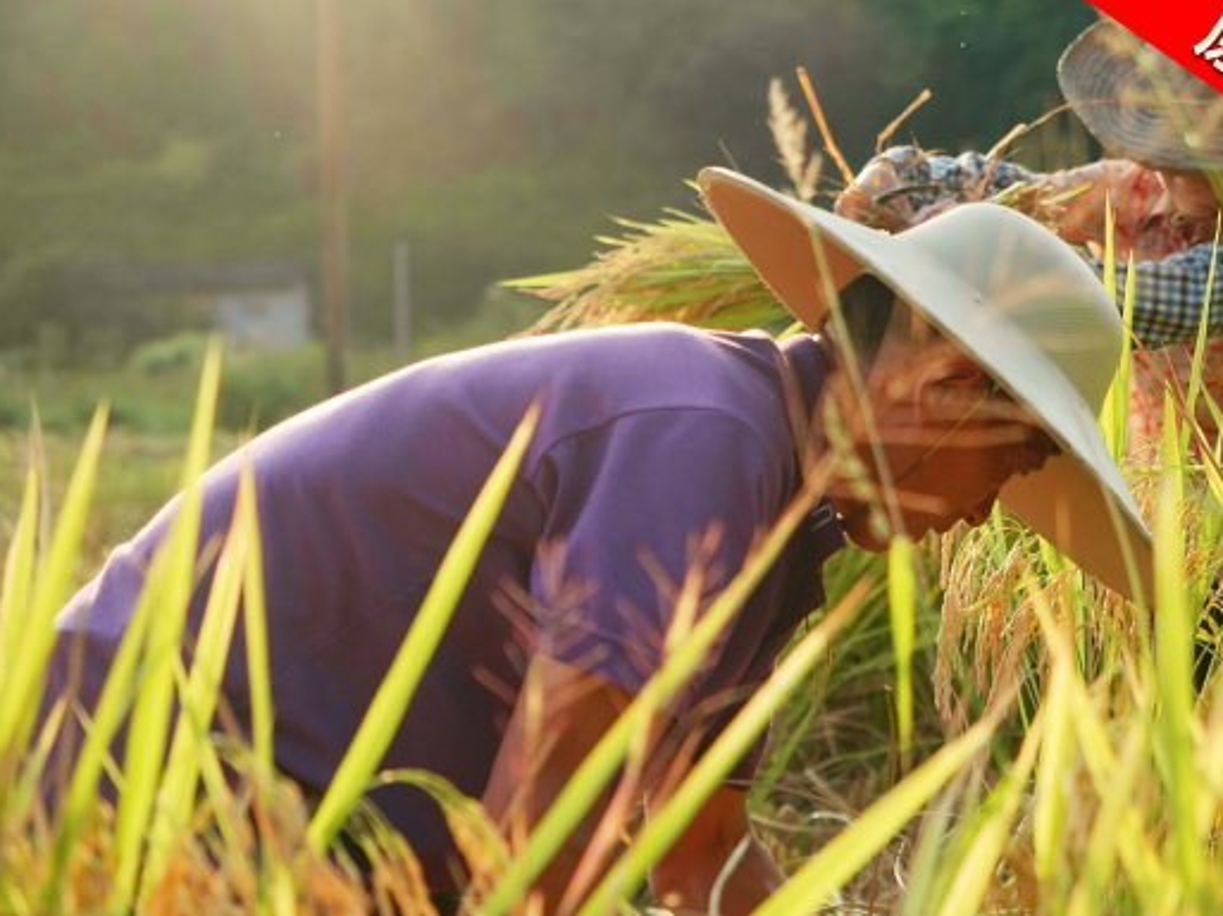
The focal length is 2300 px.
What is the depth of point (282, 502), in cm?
178.4
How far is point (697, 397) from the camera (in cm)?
166.5
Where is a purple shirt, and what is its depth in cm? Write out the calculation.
Location: (537, 561)
Edges: (51, 676), (809, 411)
Span in the image = √((809 − 51)² + (676 − 411)²) = 803 px
True span ≈ 61.8 cm
Distance = focal length × true span ÷ span in the image = 2300 × 61.8 ÷ 803 = 177.0 cm
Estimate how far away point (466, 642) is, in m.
1.816
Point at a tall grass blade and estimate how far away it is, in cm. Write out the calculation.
Location: (165, 642)
Edges: (118, 905), (218, 342)
Span in the image = √((218 − 118)² + (905 − 342)²) = 572 px
True span ≈ 31.8 cm
Distance = focal length × true span ÷ span in the image = 2300 × 31.8 ÷ 572 = 127.9 cm
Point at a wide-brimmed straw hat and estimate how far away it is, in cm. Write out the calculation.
Location: (995, 327)
Edges: (704, 170), (1147, 533)
Span in the image = √((1147 − 704)² + (533 − 170)²) = 573 px
True span ≈ 45.0 cm
Distance = focal length × true span ÷ span in the image = 2300 × 45.0 ÷ 573 = 180.6 cm
